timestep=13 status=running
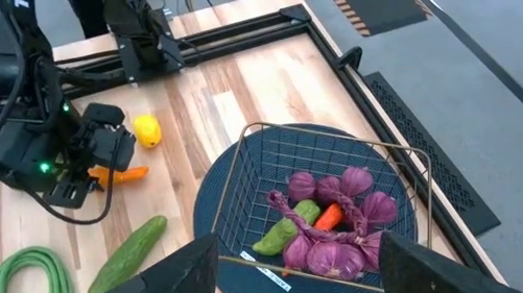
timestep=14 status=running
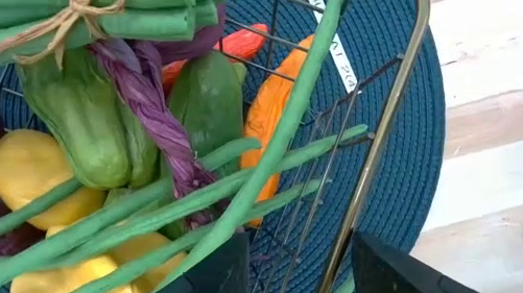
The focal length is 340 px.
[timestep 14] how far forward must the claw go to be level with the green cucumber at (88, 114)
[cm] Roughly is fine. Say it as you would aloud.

five centimetres

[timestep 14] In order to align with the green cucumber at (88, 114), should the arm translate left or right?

left

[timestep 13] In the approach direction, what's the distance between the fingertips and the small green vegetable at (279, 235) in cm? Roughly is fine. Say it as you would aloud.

thirty-seven centimetres

